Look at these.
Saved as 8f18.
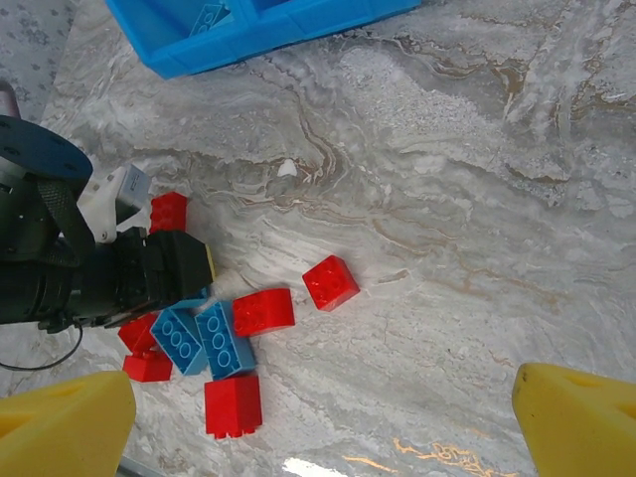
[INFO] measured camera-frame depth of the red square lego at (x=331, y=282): 11.5 inches
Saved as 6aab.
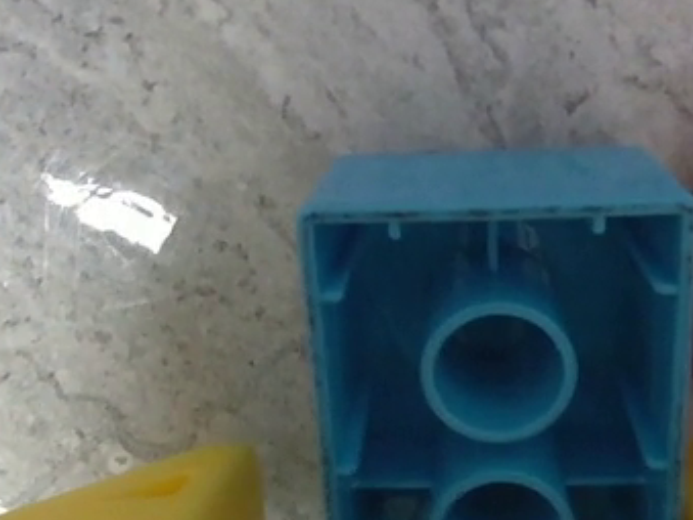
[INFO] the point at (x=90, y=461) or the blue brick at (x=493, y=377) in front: the blue brick at (x=493, y=377)
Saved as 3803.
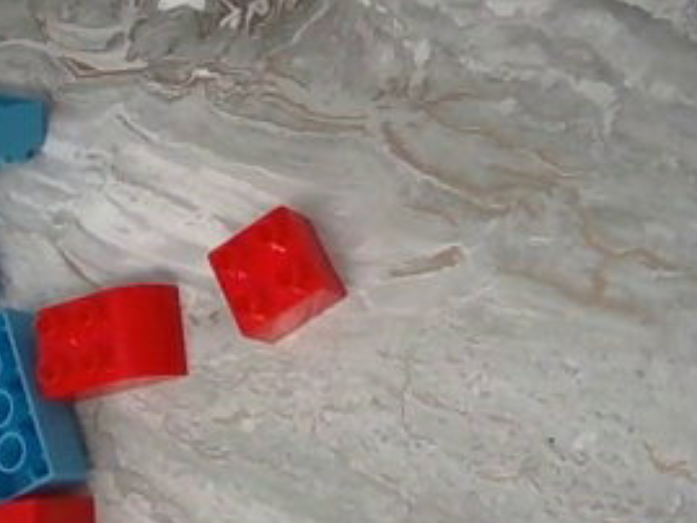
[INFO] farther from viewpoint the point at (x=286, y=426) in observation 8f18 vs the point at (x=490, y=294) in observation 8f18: the point at (x=286, y=426) in observation 8f18
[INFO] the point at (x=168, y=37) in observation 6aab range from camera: 3.3 inches
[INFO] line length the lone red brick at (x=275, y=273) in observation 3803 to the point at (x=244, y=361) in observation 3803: 1.5 inches
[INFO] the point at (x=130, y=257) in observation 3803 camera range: 14.4 inches
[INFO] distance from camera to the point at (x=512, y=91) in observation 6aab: 3.2 inches
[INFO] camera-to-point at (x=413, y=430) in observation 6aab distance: 3.3 inches
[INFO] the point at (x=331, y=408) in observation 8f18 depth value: 11.4 inches
